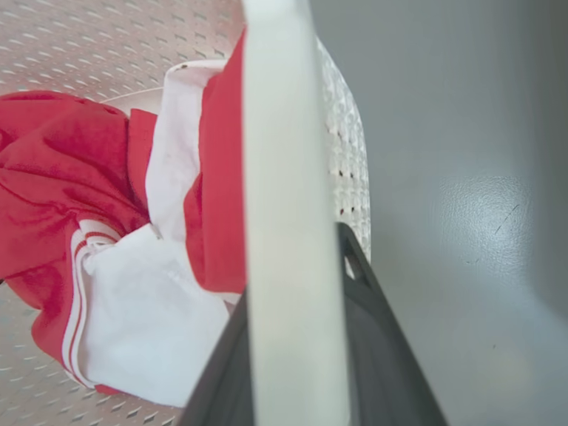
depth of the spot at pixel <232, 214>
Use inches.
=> About 5.1 in.
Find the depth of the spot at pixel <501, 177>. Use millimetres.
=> About 233 mm.
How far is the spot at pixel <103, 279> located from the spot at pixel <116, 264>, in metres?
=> About 0.011 m.
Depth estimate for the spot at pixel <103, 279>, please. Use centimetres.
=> About 17.0 cm.
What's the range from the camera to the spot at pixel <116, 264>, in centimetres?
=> About 16.7 cm.
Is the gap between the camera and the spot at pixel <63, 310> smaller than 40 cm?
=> Yes.
